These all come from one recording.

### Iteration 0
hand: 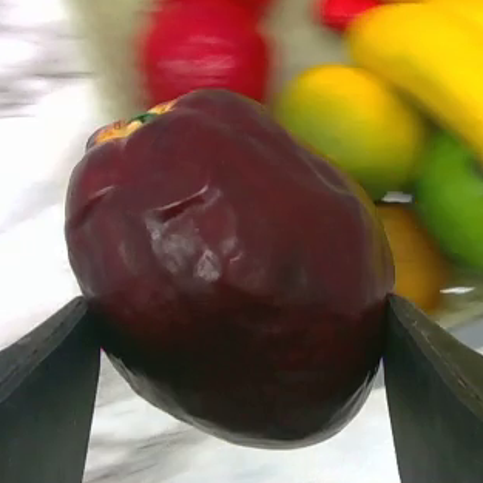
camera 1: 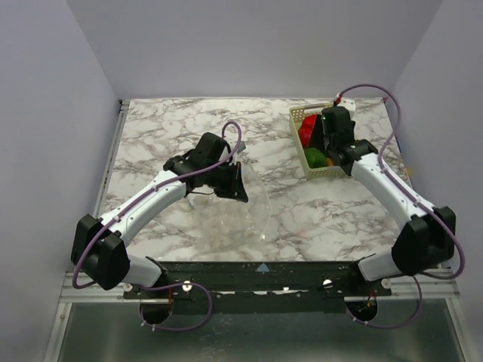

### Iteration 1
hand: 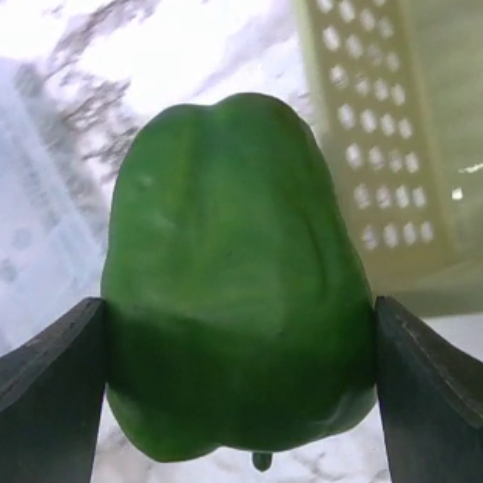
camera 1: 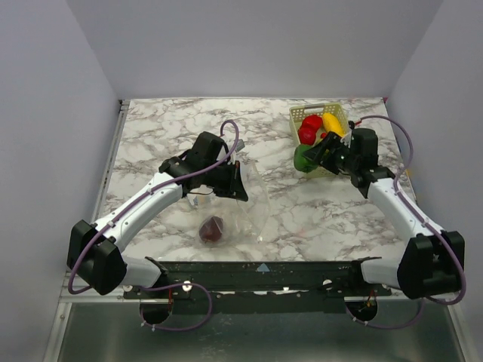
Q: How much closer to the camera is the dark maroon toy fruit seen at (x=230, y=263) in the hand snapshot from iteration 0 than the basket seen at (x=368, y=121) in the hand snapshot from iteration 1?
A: 0.109 metres
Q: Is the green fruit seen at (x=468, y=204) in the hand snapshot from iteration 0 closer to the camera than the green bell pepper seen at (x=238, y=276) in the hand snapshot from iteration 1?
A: nope
